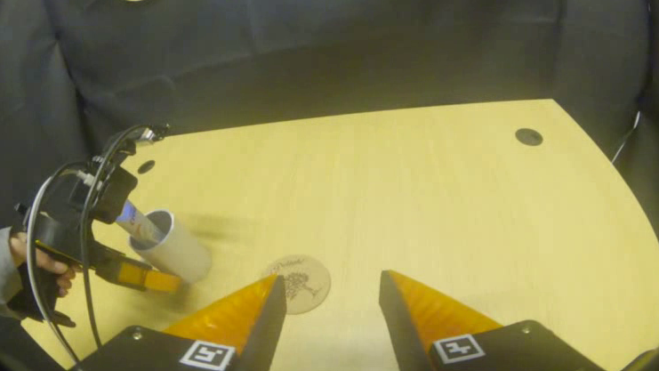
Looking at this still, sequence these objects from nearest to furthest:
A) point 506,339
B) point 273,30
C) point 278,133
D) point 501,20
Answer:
point 506,339
point 501,20
point 273,30
point 278,133

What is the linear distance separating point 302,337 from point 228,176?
0.370 metres

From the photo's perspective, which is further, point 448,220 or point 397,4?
point 397,4

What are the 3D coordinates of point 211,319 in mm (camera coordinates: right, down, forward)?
(-49, 66, 101)

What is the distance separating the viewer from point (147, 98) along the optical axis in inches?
27.11

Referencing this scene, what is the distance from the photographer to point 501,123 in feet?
1.556

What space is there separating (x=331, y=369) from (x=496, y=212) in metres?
0.302

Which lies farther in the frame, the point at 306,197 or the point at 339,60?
the point at 339,60

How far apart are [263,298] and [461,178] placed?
372 mm

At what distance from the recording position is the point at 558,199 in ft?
1.046

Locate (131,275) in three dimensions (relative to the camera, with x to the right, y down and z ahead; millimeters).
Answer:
(-199, 111, 226)

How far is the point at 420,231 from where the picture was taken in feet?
1.176

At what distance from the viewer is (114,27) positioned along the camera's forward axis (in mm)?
522

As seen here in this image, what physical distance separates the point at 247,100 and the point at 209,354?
0.664 metres

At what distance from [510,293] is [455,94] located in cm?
45.4

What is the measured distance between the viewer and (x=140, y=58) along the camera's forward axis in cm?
59.3

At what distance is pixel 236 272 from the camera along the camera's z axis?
1.178ft

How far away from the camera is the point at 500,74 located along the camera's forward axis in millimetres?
469

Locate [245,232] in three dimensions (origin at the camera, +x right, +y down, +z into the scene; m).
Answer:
(-0.127, 0.083, 0.415)

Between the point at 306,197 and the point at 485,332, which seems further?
the point at 306,197

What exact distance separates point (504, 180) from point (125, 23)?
980mm

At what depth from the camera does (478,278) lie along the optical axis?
11.23 inches

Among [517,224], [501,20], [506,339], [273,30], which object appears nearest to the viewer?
[506,339]
